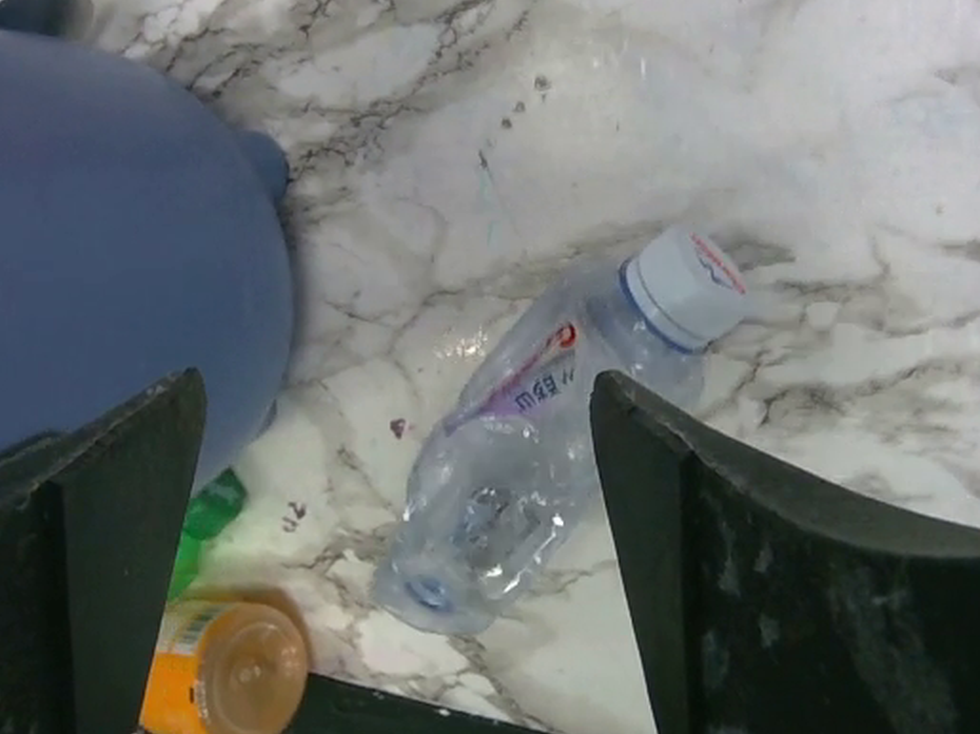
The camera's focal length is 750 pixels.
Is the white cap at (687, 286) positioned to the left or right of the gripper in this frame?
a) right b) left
a
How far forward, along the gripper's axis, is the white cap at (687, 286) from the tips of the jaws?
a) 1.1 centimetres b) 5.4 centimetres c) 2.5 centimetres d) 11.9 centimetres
b
